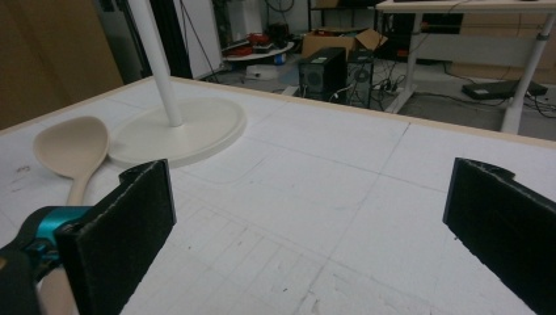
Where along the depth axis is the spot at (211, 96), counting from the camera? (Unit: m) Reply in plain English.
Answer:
0.56 meters from the camera.
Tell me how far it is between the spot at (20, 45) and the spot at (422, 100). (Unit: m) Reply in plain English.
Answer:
About 2.33 meters.
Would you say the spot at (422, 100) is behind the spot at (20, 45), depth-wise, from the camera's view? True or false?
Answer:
True
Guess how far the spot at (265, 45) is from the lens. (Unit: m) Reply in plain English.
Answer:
The spot at (265, 45) sits about 2.83 meters away.
